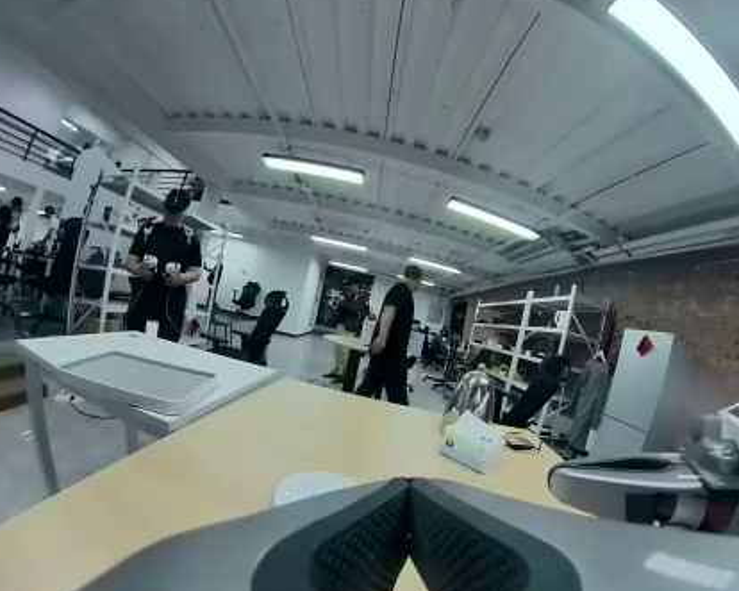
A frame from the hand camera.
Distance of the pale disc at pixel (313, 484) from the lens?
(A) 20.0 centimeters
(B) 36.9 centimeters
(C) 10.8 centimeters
B

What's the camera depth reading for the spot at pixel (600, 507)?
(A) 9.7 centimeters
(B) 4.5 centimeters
A

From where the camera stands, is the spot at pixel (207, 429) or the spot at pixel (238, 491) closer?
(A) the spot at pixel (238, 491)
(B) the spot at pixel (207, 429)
A

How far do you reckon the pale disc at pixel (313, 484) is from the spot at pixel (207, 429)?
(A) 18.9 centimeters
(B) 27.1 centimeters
B

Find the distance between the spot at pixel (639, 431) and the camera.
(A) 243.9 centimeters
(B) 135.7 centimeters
B

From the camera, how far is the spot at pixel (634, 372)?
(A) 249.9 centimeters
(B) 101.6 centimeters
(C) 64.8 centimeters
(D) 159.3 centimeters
D

